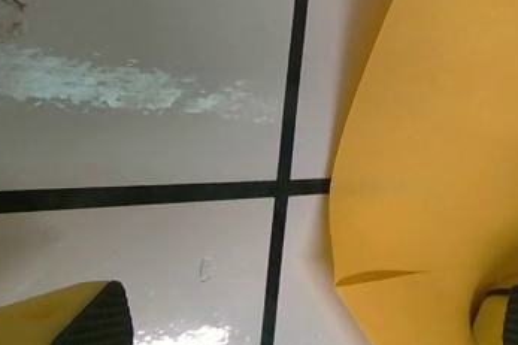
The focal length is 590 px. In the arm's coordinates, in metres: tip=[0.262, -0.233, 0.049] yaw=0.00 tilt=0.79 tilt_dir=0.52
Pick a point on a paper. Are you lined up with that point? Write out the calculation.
Paper: at (512, 38)
Going straight down, the gripper lands at: (188, 241)
Error right in the image: about 0.104 m
Error up in the image: about 0.042 m
Image right, in the arm's axes = (cos(yaw), sin(yaw)) = (cos(0.00), sin(0.00)) = (1.000, 0.000)
Image up, in the arm's axes = (-sin(yaw), cos(yaw)) = (0.000, 1.000)
Move = error right * image right + error up * image up = 0.104 * (1.000, 0.000) + 0.042 * (0.000, 1.000) = (0.104, 0.042) m
New position = tip + move = (0.262, -0.233) + (0.104, 0.042) = (0.366, -0.191) m
Length of the move = sqrt(0.104^2 + 0.042^2) = 0.112 m
Lined up (within 0.02 m)? 0.112 >= 0.02, so no
